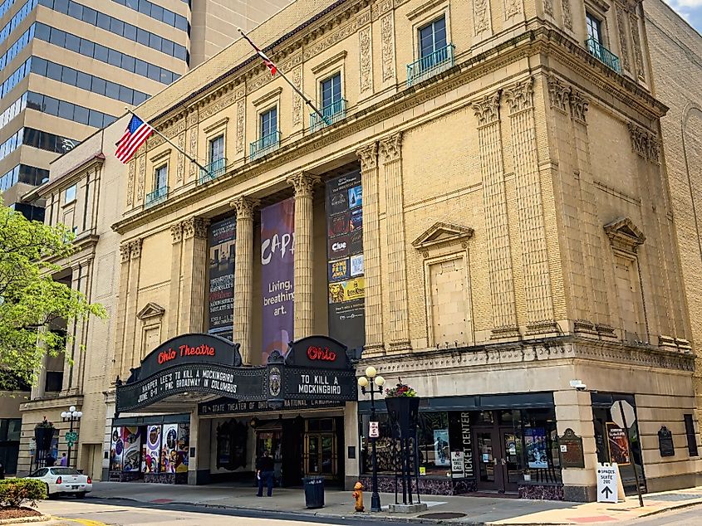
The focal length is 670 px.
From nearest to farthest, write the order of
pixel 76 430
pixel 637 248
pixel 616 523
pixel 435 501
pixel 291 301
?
pixel 616 523 → pixel 435 501 → pixel 637 248 → pixel 291 301 → pixel 76 430

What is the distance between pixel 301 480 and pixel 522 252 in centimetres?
1761

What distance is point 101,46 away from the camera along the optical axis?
68562 millimetres

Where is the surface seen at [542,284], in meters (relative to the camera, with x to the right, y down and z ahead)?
(6.61, 0.76, 23.22)

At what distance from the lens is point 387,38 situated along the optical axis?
30906mm

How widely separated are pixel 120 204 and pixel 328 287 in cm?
2280

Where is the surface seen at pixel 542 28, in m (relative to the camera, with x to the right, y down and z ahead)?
(7.04, -8.64, 24.81)

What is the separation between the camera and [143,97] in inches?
2830

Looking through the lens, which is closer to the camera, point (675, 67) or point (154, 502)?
point (154, 502)

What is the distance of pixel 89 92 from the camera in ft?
219

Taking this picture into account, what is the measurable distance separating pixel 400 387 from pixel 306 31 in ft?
67.3

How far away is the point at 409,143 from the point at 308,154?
649 centimetres

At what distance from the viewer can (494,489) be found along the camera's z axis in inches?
941

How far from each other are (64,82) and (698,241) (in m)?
57.7

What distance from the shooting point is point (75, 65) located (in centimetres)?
6619

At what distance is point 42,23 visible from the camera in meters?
64.6

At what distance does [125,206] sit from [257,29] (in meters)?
16.2

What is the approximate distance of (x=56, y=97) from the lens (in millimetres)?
64625

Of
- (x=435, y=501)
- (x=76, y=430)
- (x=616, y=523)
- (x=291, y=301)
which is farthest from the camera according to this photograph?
(x=76, y=430)

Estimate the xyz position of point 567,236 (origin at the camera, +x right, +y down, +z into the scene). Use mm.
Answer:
(7569, -946, 23609)

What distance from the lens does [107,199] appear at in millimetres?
49438

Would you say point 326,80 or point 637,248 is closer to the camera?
point 637,248

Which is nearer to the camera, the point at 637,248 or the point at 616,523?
the point at 616,523
